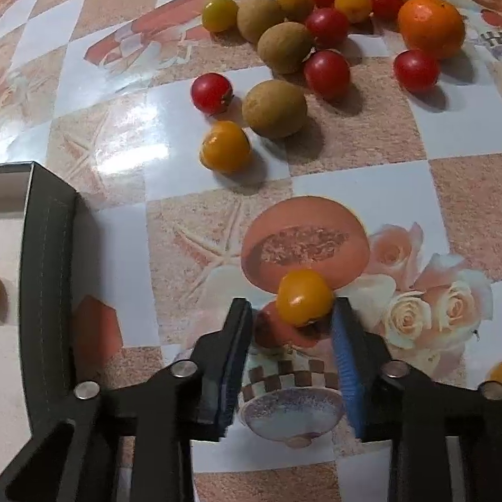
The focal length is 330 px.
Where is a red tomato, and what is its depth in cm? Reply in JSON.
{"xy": [212, 94], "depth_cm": 13.3}
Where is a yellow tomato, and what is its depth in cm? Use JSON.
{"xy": [303, 300], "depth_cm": 11.4}
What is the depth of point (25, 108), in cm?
14.9
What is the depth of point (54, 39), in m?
0.161
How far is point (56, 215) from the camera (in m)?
0.120
